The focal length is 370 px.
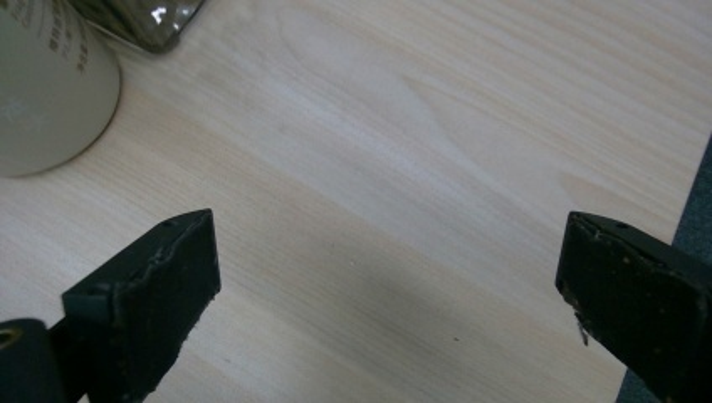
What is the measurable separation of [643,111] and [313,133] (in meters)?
0.165

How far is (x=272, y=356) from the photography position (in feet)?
0.480

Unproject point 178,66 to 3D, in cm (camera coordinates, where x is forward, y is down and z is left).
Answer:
(16.9, -6.3, 8.2)

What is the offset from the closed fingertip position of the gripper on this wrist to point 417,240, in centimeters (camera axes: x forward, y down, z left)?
(4.8, 1.1, -1.8)

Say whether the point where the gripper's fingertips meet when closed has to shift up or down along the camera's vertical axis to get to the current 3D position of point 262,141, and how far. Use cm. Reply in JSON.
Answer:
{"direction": "up", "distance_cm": 3.3}

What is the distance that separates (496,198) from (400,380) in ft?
0.292

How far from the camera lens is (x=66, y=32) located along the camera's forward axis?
0.428 ft

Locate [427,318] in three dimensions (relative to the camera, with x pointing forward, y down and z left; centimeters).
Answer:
(15.4, 4.9, -3.0)

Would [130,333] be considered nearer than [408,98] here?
Yes

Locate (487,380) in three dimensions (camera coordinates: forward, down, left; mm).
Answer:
(151, 74, -55)

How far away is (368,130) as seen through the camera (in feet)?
0.555

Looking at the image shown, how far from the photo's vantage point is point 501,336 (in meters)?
0.155

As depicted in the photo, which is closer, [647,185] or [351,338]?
[351,338]

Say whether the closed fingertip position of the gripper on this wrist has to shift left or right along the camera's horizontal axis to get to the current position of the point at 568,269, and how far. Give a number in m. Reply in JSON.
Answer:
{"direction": "right", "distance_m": 0.042}

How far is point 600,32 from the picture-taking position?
0.189m

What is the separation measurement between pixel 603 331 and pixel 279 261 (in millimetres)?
114

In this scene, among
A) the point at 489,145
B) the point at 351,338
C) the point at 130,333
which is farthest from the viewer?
the point at 489,145

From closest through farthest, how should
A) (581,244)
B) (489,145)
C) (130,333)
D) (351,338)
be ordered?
(130,333) → (581,244) → (351,338) → (489,145)

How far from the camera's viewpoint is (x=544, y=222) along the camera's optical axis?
6.54 inches

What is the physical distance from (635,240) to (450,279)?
90mm

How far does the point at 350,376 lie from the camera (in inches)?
5.78

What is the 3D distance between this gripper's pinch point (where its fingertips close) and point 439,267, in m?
0.058

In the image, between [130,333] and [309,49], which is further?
[309,49]

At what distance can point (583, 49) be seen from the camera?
0.186m

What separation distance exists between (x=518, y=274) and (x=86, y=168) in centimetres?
19.3

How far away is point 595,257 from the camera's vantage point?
0.079 meters

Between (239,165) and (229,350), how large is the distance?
0.253 ft
